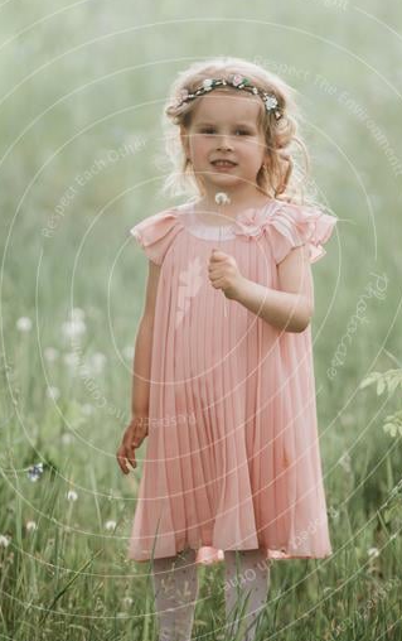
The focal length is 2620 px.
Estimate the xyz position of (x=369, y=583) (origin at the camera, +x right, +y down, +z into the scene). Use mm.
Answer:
(400, 622, 6192)

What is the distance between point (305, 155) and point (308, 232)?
296 mm

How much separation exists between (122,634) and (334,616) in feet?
1.73

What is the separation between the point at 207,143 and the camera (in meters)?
5.27

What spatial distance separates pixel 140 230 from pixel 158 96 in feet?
22.3

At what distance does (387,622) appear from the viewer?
5.29 meters

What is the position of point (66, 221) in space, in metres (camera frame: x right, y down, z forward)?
(-0.56, -0.41, 10.95)

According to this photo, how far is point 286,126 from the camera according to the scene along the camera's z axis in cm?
543

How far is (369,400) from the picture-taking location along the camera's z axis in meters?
8.34

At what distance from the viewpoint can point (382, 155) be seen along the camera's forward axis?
1172 centimetres

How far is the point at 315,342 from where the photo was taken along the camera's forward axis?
939 centimetres

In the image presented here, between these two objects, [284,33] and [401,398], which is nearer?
[401,398]

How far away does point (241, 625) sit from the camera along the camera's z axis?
5241 millimetres

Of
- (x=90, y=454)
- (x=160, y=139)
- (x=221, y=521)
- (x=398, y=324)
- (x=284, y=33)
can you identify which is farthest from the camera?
(x=284, y=33)

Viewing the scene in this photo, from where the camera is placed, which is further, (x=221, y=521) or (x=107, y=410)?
(x=107, y=410)

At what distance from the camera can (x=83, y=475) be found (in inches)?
283

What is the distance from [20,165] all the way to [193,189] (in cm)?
569

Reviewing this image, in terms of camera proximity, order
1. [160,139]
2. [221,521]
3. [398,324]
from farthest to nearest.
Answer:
[160,139], [398,324], [221,521]

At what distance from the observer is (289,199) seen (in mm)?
5506

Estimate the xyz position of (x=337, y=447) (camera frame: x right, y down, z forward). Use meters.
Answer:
(0.39, 0.36, 7.46)

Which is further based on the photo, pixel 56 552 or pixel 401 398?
pixel 401 398

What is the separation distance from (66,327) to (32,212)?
203 centimetres

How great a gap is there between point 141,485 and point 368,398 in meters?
3.06
